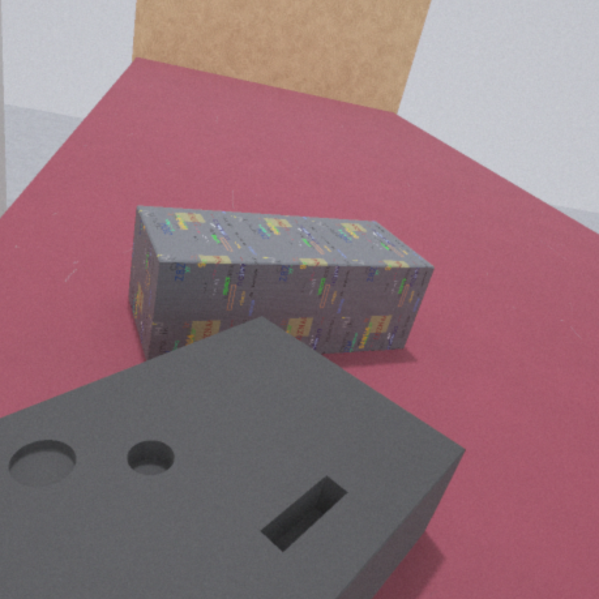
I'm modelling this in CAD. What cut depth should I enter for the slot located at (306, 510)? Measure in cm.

1.6

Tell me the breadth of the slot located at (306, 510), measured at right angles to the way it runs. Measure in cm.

0.9

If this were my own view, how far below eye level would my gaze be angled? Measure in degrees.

27

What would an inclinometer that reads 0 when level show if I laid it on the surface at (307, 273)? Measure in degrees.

90

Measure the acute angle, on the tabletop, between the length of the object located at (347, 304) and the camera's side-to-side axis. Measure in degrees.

24

